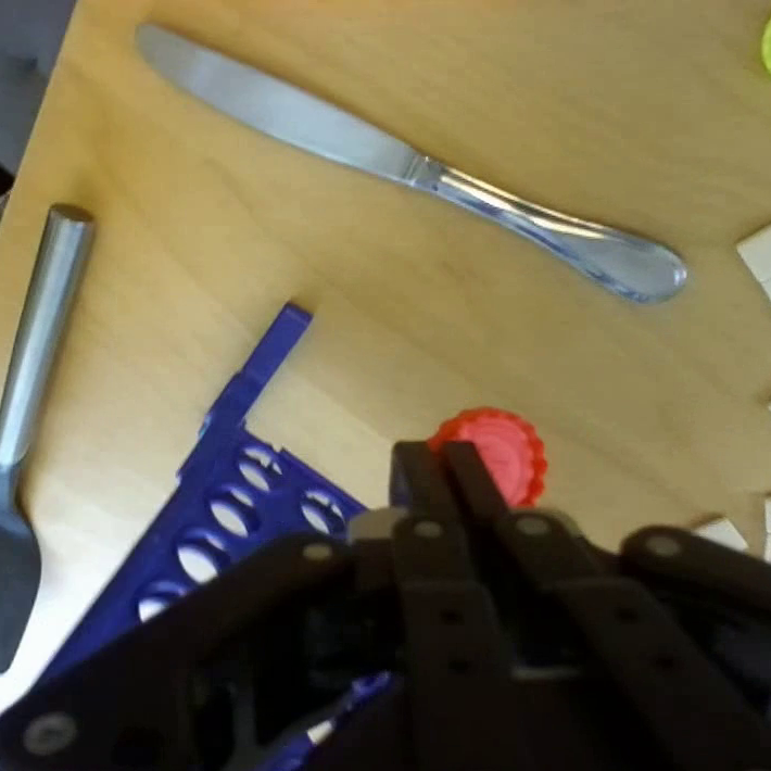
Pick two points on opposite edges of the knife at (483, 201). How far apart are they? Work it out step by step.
Actual span ≈ 24.5 cm
Endpoints: (142, 53), (681, 288)
Span in the image = sqrt((681 - 142)^2 + (288 - 53)^2) = 588 px
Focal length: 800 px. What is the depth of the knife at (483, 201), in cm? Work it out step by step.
Depth = focal length * actual span / span in the image = 800 * 24.5 / 588 = 33.3 cm
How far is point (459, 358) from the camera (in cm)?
37.6
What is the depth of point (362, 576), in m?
0.123
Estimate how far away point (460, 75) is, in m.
0.314
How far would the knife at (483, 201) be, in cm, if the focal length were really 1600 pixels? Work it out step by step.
Depth = focal length * actual span / span in the image = 1600 * 24.5 / 588 = 66.7 cm
